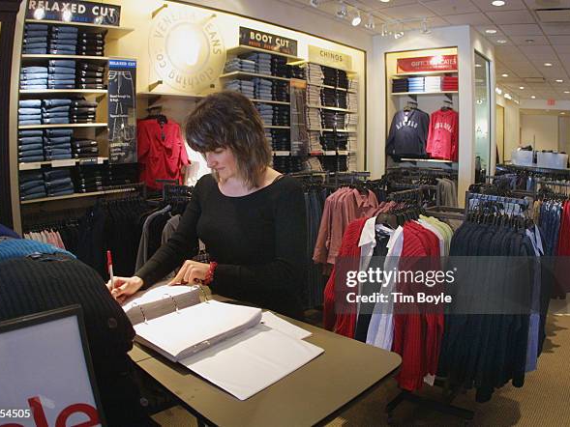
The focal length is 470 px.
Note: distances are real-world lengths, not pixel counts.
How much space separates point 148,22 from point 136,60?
0.52m

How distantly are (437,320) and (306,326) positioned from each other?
3.90 ft

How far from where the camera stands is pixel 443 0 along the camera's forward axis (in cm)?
585

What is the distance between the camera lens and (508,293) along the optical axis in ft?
7.52

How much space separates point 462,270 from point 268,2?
14.7ft

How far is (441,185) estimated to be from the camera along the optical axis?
4.97 meters

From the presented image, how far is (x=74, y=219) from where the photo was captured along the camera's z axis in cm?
362

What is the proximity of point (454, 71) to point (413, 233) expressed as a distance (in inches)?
218

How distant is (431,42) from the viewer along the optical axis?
285 inches

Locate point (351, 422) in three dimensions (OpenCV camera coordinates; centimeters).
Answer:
(40, 125, 279)

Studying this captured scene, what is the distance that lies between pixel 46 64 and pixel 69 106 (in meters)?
0.40

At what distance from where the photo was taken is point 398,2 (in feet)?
19.6

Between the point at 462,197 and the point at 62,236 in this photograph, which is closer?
the point at 62,236

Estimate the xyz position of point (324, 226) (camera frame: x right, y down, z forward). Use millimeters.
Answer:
(319, 105, 3760)

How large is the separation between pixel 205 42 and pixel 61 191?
2385 mm

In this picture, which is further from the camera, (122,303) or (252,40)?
(252,40)

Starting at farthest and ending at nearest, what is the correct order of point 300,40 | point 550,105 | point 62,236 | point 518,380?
point 550,105 > point 300,40 > point 62,236 > point 518,380

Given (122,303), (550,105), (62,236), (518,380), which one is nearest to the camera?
(122,303)

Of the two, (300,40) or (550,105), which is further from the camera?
(550,105)

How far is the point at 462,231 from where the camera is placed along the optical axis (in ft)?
8.38

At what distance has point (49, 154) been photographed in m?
3.87

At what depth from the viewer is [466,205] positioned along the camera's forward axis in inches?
115

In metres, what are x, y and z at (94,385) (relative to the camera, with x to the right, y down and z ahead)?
(-0.35, 0.32, 0.86)
